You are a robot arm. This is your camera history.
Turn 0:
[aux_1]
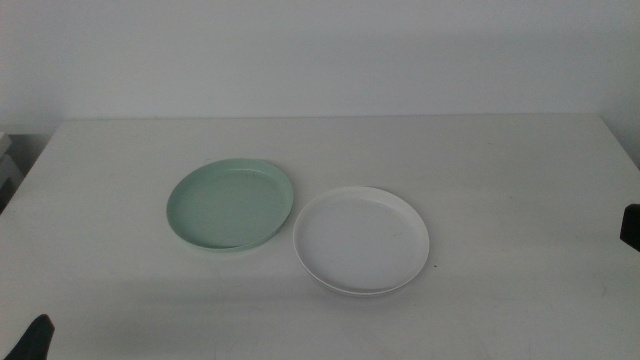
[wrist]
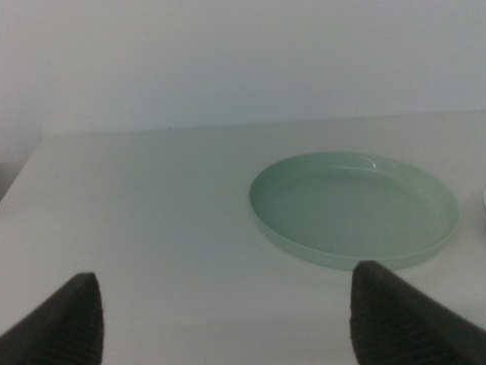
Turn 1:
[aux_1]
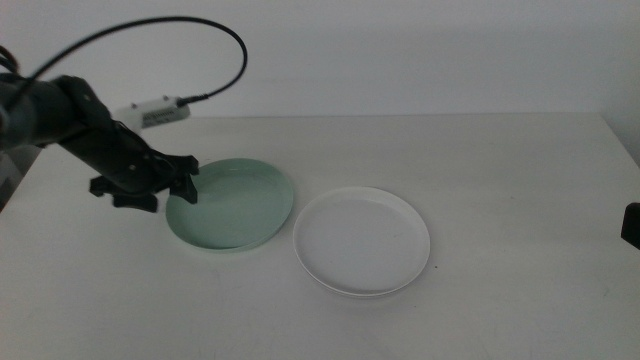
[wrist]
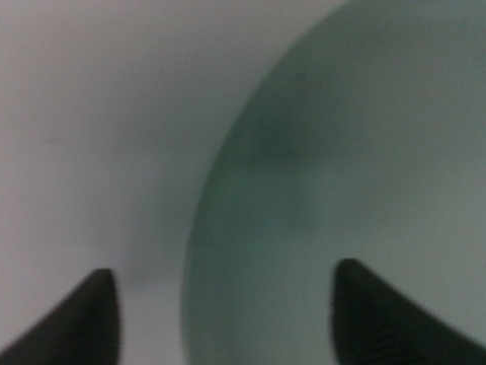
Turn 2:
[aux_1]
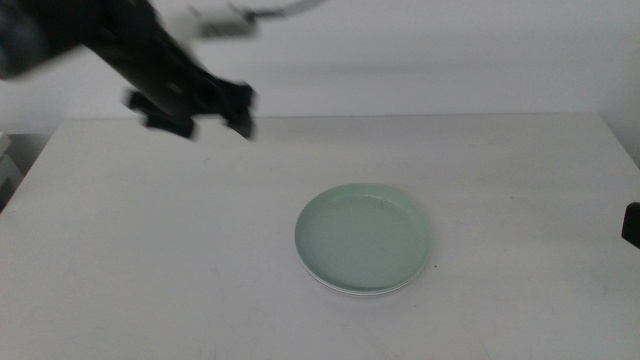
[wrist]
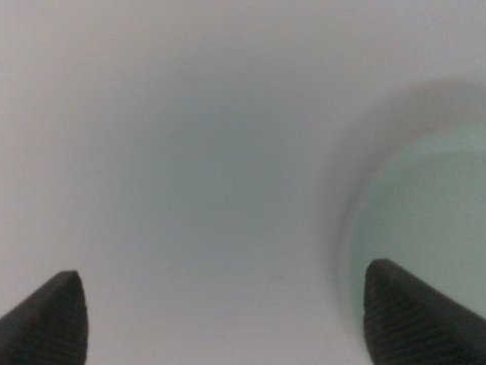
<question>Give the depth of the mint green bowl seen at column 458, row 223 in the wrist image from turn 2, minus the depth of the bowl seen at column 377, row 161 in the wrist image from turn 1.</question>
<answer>159 millimetres.</answer>
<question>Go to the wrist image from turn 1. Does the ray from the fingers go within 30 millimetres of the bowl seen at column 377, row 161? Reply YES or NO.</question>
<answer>NO.</answer>
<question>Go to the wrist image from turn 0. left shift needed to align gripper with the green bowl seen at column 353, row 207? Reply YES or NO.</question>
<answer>NO.</answer>
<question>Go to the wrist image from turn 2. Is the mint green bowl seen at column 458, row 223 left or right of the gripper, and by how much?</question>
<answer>Right: 160 millimetres.</answer>
